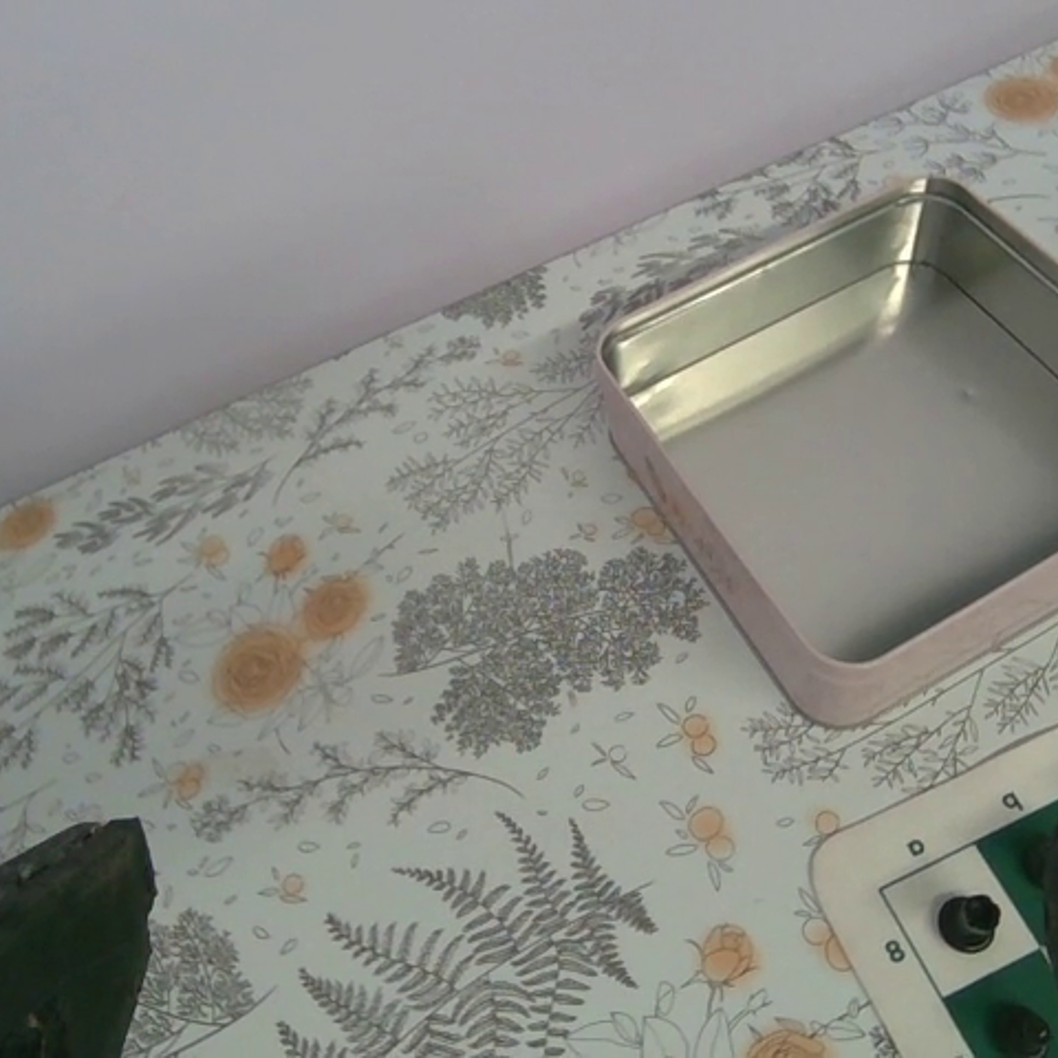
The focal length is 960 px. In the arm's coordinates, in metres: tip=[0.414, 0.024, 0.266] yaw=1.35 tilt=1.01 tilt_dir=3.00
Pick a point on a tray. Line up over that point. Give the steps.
Tray: pixel (918, 441)
Where the gripper would land: (703, 1055)
Offset right in the image ≈ 0.110 m
Offset up in the image ≈ 0.234 m
Image right, in the arm's axes = (cos(yaw), sin(yaw)) = (cos(1.35), sin(1.35)) = (0.219, 0.976)
Image up, in the arm's axes = (-sin(yaw), cos(yaw)) = (-0.976, 0.219)
Move = offset right × image right + offset up × image up = 0.110 × (0.219, 0.976) + 0.234 × (-0.976, 0.219) = (-0.204, 0.159) m
Goal = tip + move = (0.414, 0.024) + (-0.204, 0.159) = (0.210, 0.183) m
Distance to move = √((-0.204)² + 0.159²) = 0.259 m
Lined up before the move (within 0.02 m)? 0.259 ≥ 0.02, so no
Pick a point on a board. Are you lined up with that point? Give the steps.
Board: pixel (937, 847)
Where the gripper would land: (703, 1055)
Offset right in the image ≈ 0.085 m
Offset up in the image ≈ 0.062 m
Image right, in the arm's axes = (cos(yaw), sin(yaw)) = (cos(1.35), sin(1.35)) = (0.219, 0.976)
Image up, in the arm's axes = (-sin(yaw), cos(yaw)) = (-0.976, 0.219)
Move = offset right × image right + offset up × image up = 0.085 × (0.219, 0.976) + 0.062 × (-0.976, 0.219) = (-0.042, 0.097) m
Goal = tip + move = (0.414, 0.024) + (-0.042, 0.097) = (0.372, 0.121) m
Distance to move = √((-0.042)² + 0.097²) = 0.106 m
Lined up (within 0.02 m)? 0.106 ≥ 0.02, so no
